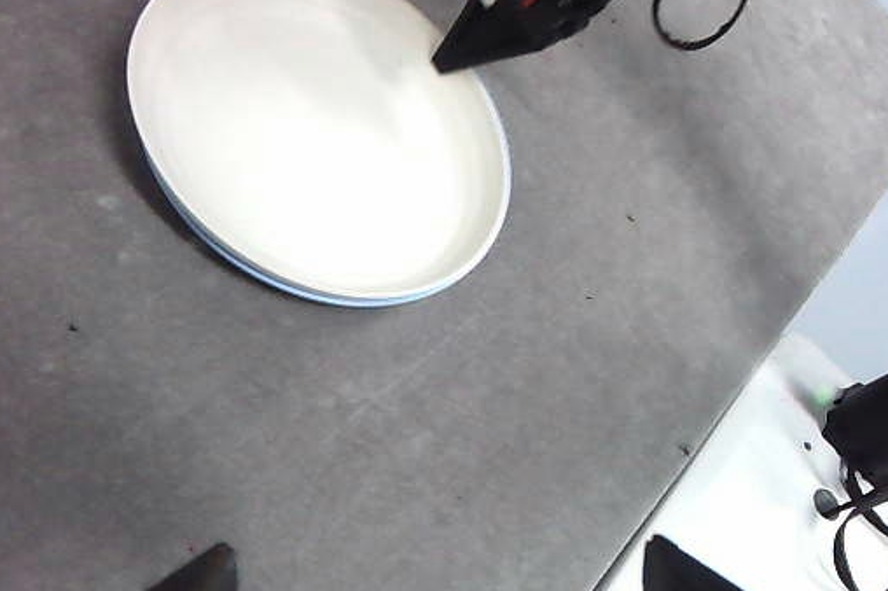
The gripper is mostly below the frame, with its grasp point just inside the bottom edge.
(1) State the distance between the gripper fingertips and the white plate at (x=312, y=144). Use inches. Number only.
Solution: 14.2
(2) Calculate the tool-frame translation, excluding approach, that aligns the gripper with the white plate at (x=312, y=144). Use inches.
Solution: left 2.9 / up 1.4
